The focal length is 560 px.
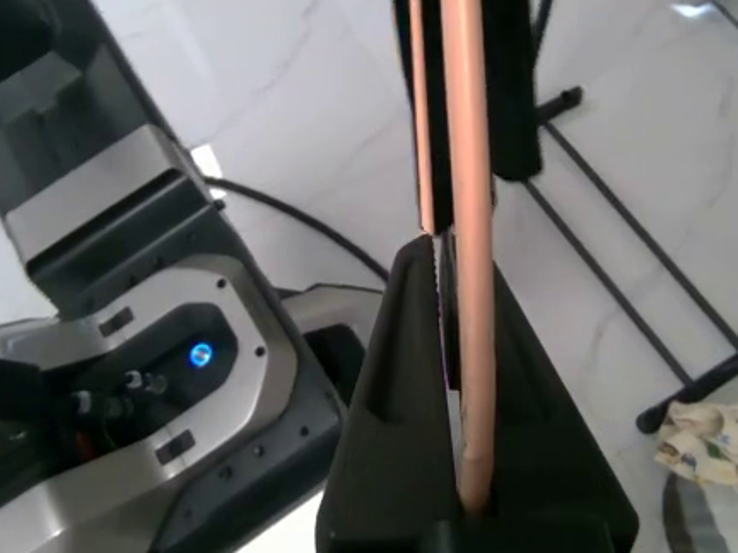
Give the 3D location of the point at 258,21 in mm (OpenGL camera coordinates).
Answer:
(-304, 711, -1535)

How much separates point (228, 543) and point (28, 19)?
1.451ft

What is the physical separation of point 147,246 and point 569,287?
97.2 centimetres

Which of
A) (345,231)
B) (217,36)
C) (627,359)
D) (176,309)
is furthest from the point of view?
(217,36)

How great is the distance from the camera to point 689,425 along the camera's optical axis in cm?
65.7

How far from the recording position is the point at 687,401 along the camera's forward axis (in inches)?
42.08

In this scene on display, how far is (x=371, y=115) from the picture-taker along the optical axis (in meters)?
1.40

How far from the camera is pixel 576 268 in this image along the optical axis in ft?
3.96

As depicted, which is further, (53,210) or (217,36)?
(217,36)

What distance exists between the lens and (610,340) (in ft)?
3.75

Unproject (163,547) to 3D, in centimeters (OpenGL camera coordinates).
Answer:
(-13.8, -18.2, -37.7)

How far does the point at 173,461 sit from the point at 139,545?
5.8 centimetres

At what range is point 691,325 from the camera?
1.14m

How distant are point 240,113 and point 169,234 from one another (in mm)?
1072

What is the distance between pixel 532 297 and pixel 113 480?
98.4 cm

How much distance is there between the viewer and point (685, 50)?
139.6 centimetres

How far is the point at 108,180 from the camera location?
1.438 feet

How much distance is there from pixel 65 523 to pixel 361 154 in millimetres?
1132

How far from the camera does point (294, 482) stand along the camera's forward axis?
37.0cm

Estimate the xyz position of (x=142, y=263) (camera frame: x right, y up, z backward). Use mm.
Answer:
(-176, 10, -440)

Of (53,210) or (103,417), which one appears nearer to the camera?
(103,417)

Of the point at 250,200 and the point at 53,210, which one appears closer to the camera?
the point at 53,210

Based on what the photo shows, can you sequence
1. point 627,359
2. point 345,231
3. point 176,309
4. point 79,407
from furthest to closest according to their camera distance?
point 345,231 > point 627,359 > point 176,309 > point 79,407
